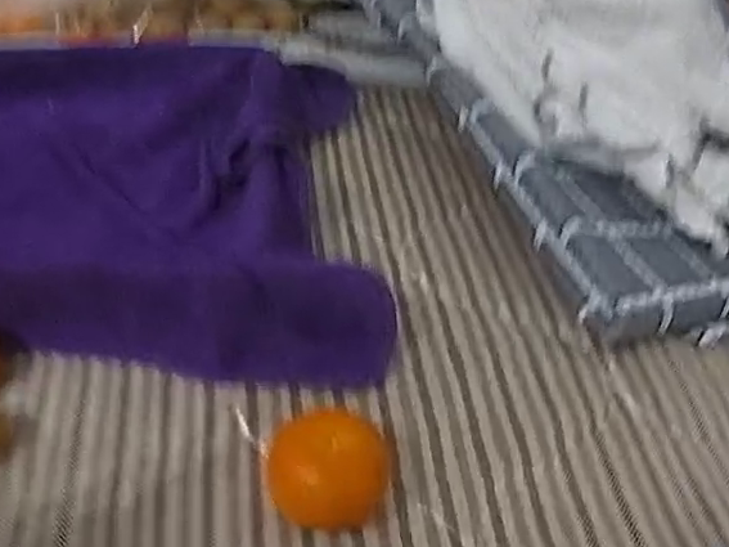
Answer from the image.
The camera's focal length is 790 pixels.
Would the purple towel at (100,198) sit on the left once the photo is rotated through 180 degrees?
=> no
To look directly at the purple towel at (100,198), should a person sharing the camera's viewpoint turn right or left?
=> left
